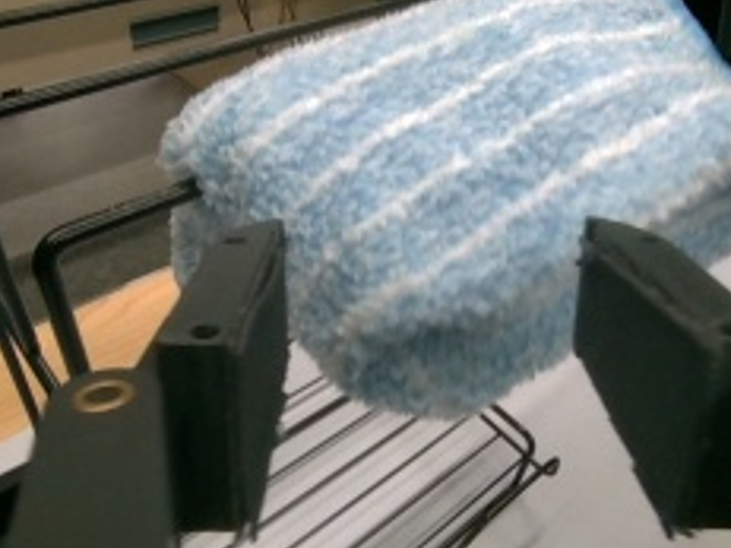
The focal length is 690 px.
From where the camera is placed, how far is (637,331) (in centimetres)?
8.4

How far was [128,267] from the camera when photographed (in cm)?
144.4

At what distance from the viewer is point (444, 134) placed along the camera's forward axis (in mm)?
147

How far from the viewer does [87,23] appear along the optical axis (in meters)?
1.317

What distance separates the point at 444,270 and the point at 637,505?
31.4cm

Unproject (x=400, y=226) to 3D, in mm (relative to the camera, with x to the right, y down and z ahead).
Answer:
(7, -10, 138)

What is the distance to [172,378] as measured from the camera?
0.239 ft

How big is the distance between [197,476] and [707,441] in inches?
2.14

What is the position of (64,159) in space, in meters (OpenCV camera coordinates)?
(-0.747, -0.284, 1.684)

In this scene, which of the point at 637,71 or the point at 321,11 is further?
the point at 321,11

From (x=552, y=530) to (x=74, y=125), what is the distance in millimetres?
1765

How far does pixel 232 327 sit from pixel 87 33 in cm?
144.6

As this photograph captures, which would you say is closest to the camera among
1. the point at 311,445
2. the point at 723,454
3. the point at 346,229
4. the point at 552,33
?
the point at 723,454

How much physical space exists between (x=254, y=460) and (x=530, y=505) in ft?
1.093

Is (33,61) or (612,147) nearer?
(612,147)

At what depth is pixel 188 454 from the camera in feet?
0.249

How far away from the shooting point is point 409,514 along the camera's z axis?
1.225 feet

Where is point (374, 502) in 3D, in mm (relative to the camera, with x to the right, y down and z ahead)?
(5, 122, 377)

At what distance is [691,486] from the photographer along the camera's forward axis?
75 mm

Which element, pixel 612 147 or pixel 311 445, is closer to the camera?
pixel 612 147

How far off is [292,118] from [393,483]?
0.284 meters

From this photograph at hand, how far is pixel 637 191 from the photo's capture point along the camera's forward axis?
146 millimetres

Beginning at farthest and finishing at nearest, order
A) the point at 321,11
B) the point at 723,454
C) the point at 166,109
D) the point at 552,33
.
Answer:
the point at 166,109
the point at 321,11
the point at 552,33
the point at 723,454
